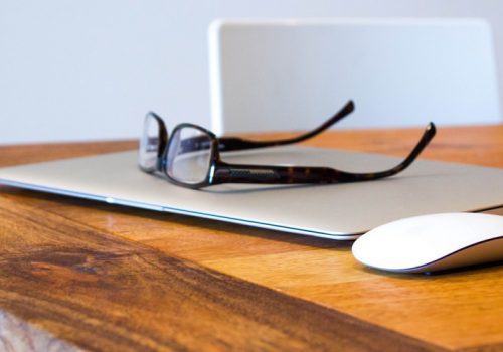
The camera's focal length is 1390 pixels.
In the real scene, the eyeglass lens seen at 189,155 and the eyeglasses seen at 210,169 are separated by 0.054 meters, point to point.
The estimate for the length of the eyeglasses is 0.161 meters.
Seen from the camera, the eyeglass lens seen at 189,155 lies at a depth of 0.836 meters.
